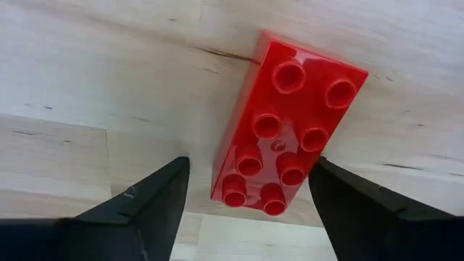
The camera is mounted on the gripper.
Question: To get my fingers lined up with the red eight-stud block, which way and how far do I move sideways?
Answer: Right: 0.7 centimeters.

